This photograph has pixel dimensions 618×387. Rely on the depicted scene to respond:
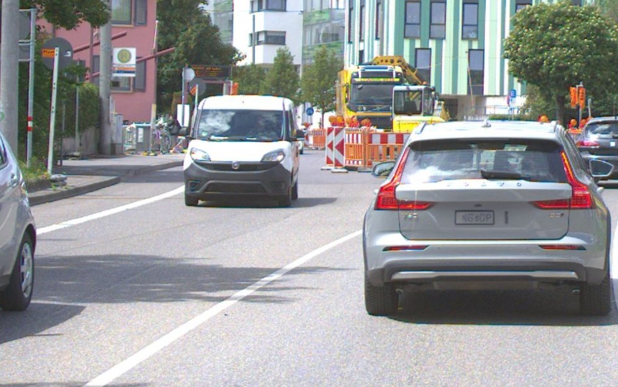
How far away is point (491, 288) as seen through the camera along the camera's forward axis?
15465 mm

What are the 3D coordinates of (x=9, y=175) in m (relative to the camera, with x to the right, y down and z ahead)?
(-2.09, -0.13, 15.49)

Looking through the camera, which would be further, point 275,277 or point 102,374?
point 275,277

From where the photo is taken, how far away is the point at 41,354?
1414 cm

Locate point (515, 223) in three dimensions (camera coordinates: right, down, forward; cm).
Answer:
(146, 21, 1539)

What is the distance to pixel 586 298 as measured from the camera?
16161 mm

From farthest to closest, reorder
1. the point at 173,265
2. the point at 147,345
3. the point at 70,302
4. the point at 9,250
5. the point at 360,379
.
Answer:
the point at 173,265 → the point at 70,302 → the point at 9,250 → the point at 147,345 → the point at 360,379

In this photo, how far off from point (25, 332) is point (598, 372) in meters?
4.40

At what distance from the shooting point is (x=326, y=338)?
1532 cm

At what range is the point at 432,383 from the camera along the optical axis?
12.7m

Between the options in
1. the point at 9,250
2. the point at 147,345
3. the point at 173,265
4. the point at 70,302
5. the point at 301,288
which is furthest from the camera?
the point at 173,265

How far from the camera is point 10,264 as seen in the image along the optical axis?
51.5ft

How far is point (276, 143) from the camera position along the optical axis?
3644cm

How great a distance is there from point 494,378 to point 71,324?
4325mm

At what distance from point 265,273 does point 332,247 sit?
4192mm

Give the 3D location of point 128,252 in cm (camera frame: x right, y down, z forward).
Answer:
(-197, 64, 2419)

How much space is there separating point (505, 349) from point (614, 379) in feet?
5.34

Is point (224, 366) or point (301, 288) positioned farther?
point (301, 288)

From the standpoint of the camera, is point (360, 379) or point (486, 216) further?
point (486, 216)

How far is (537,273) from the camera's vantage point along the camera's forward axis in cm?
1531

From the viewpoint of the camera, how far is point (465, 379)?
12.8 metres

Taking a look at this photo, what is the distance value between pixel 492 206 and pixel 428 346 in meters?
1.18

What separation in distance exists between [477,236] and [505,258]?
0.84 ft
